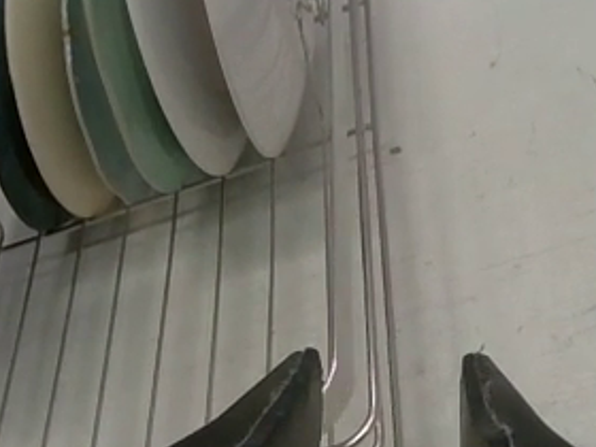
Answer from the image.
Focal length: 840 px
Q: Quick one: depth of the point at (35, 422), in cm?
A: Roughly 45.2 centimeters.
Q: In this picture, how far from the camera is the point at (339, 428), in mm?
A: Roughly 365 millimeters.
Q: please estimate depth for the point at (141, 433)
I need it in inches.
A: Roughly 16.2 inches.
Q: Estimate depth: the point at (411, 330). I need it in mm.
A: Roughly 376 millimeters.
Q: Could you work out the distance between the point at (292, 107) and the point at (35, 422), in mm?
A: Roughly 213 millimeters.
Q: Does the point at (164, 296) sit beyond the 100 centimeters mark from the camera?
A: No.
